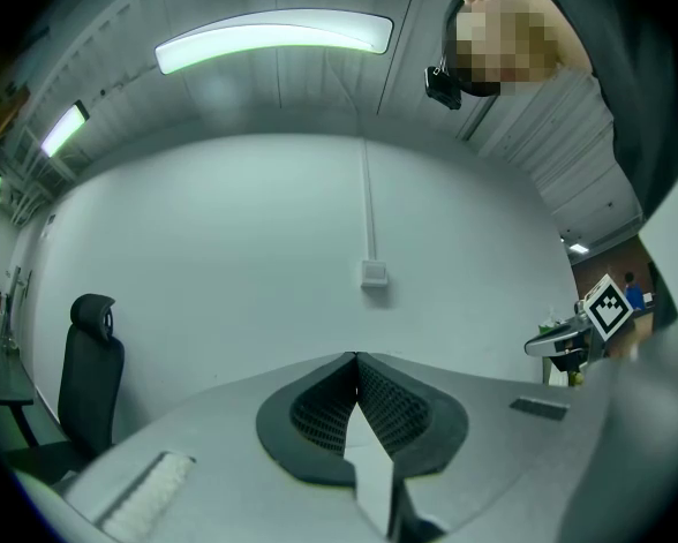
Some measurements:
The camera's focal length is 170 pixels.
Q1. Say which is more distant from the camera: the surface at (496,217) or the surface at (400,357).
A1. surface at (496,217)

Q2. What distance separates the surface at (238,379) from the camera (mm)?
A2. 454

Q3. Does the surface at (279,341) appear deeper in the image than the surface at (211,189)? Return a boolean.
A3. false

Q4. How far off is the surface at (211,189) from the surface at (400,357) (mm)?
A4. 1036

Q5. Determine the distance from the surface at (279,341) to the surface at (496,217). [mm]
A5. 1258

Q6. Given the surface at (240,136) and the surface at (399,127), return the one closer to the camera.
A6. surface at (240,136)

